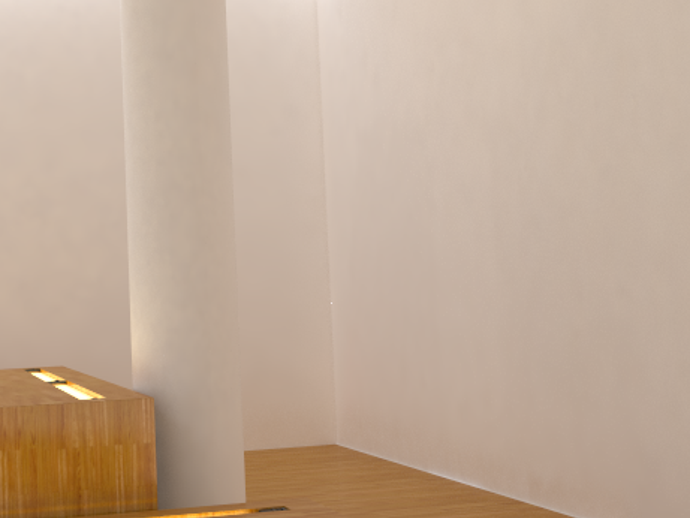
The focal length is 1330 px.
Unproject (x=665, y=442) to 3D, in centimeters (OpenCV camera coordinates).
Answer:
(113, 65, 482)

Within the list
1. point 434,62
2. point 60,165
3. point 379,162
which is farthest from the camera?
point 60,165

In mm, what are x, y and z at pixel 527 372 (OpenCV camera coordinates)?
(793, 489, 5867)

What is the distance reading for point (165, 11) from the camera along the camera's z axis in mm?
5105

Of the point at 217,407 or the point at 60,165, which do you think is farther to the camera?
the point at 60,165

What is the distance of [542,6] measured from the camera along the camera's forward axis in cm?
557

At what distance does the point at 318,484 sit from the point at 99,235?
237 centimetres

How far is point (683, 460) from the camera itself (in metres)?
4.71

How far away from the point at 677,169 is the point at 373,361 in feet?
11.4

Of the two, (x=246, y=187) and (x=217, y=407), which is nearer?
(x=217, y=407)

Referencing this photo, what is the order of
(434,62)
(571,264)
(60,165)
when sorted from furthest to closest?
(60,165), (434,62), (571,264)

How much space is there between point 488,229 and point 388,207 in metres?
1.38

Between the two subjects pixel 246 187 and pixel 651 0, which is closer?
pixel 651 0

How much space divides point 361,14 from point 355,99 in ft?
1.69

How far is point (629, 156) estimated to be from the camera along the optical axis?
16.3ft

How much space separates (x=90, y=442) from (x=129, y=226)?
101 cm

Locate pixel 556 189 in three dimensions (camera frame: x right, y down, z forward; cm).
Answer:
(87, -29, 553)

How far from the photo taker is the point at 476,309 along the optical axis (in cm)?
637

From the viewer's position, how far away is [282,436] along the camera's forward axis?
848cm

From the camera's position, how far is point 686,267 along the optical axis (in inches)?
182

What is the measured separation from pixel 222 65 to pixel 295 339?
3547mm

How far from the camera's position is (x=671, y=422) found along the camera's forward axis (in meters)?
4.78

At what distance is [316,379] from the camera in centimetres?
857
